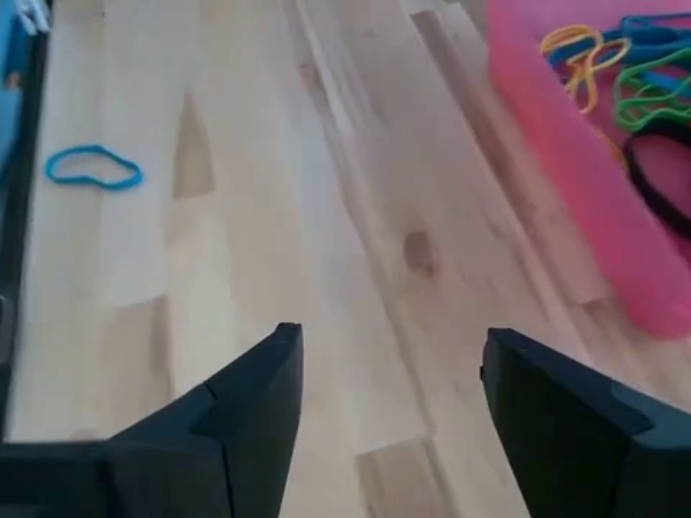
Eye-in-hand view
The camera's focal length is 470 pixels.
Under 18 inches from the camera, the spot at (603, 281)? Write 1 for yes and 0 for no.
1
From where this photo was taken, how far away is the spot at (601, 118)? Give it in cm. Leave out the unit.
31.0
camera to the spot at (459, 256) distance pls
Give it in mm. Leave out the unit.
275
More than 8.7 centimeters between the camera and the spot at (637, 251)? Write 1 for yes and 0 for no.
1
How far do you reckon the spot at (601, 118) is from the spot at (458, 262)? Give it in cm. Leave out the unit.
14.9
